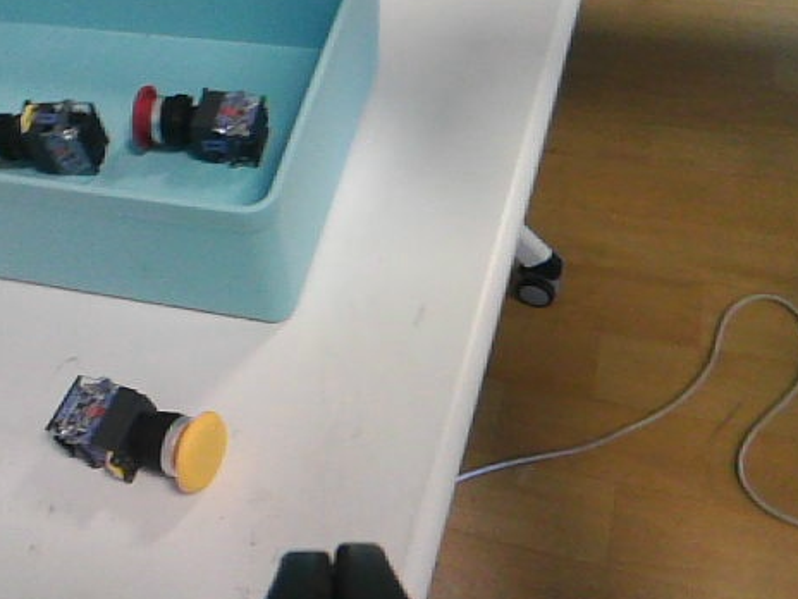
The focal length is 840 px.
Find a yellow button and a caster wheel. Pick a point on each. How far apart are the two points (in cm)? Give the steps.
Yellow button: at (202, 444), depth ≈ 38.9 cm
Caster wheel: at (537, 281), depth ≈ 137.5 cm
Difference in the image plane ≈ 39.1 cm
Depth difference = 137.5 - 38.9 = 98.6 cm
Straight-line distance = √(difference in the image plane² + depth difference²) = √(39.1² + 98.6²) = 106.1 cm
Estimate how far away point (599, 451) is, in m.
1.259
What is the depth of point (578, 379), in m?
1.331
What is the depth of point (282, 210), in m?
0.380
